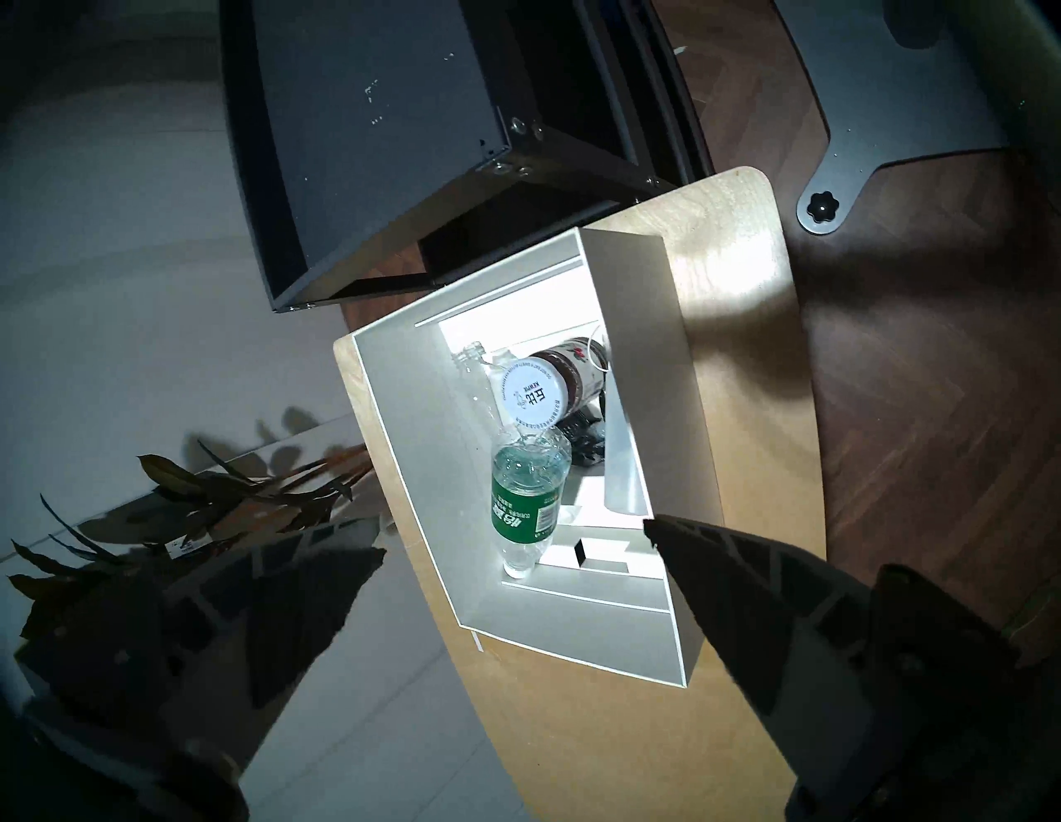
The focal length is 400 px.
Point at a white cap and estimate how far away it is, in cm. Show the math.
Pixel: (532, 386)
Opposite edges: (515, 362), (553, 425)
Size in pixels = √((553 − 515)² + (425 − 362)²) = 74 px
Actual size ≈ 5.4 cm
Depth = focal length × actual size / size in pixels = 400 × 5.4 / 74 = 29.2 cm
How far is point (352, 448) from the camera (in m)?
1.454
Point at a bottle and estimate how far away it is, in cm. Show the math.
Pixel: (532, 463)
Opposite edges: (491, 502), (559, 503)
Size in pixels = √((559 − 491)² + (503 − 502)²) = 68 px
Actual size ≈ 5.6 cm
Depth = focal length × actual size / size in pixels = 400 × 5.6 / 68 = 32.9 cm
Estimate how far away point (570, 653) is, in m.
0.295
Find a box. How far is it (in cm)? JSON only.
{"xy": [616, 615], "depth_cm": 32.3}
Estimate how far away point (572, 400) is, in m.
0.301
